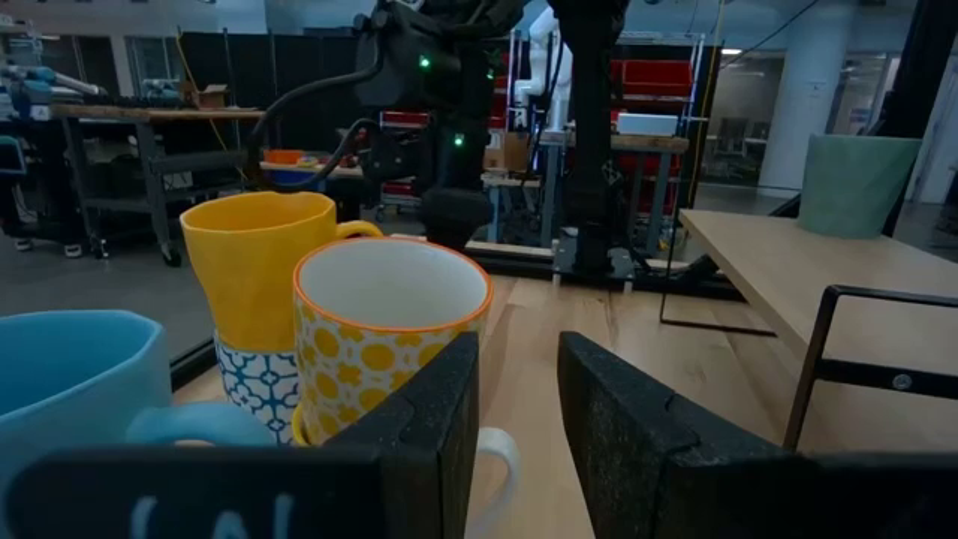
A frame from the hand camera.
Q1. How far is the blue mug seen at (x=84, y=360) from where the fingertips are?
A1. 14.6 cm.

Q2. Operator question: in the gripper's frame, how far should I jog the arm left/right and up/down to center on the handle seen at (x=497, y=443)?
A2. Left by 0.3 cm, then down by 10.5 cm.

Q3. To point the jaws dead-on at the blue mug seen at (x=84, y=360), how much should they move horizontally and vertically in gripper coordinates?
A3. Left by 13.9 cm, then down by 2.3 cm.

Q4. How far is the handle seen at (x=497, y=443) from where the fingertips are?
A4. 14.5 cm.

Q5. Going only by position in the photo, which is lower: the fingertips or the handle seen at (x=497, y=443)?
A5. The handle seen at (x=497, y=443).

